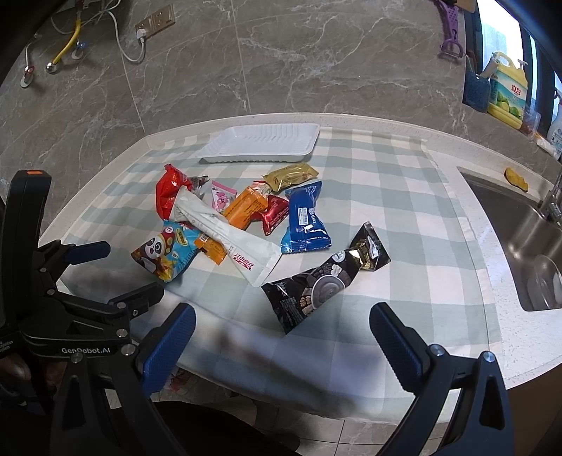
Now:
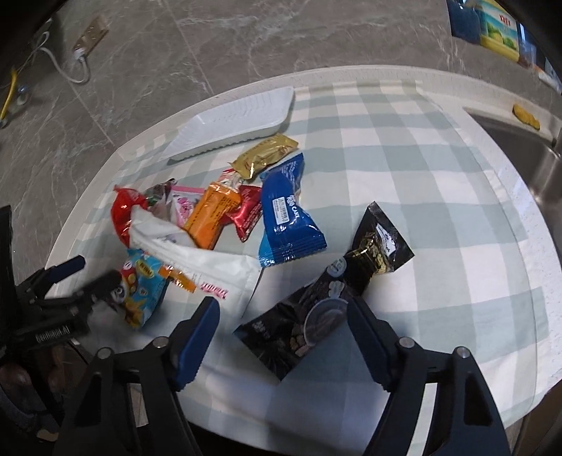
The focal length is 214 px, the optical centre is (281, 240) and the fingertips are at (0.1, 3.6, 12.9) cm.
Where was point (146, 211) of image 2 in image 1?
[191, 193]
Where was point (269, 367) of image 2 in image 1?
[280, 319]
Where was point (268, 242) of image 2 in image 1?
[290, 236]
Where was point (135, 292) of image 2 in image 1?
[169, 253]
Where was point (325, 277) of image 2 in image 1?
[330, 260]
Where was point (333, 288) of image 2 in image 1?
[334, 269]
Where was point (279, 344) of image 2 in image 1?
[292, 301]
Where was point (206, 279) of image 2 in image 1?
[239, 251]
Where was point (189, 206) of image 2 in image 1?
[226, 200]
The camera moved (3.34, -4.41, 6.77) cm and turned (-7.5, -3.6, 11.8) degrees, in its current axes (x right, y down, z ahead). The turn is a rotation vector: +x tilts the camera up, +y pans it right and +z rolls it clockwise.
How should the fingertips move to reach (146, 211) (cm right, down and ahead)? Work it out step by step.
In image 1: (191, 193)
Lens distortion: too large to triangulate
Estimated depth ≈ 21.3 cm
Right of the camera ≈ -15.9 cm
Down from the camera ≈ -3.4 cm
Offset = (right, down, depth) - fingertips = (-15.9, -3.4, 21.3) - (0.1, 3.6, 12.9) = (-16.0, -7.0, 8.4) cm
Between the fingers? no
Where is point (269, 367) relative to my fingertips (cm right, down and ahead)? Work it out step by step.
In image 1: (280, 319)
Lens distortion: too large to triangulate
Estimated depth ≈ 13.6 cm
Right of the camera ≈ -0.9 cm
Down from the camera ≈ 9.2 cm
Offset = (right, down, depth) - fingertips = (-0.9, 9.2, 13.6) - (0.1, 3.6, 12.9) = (-1.0, 5.6, 0.7) cm
Between the fingers? no
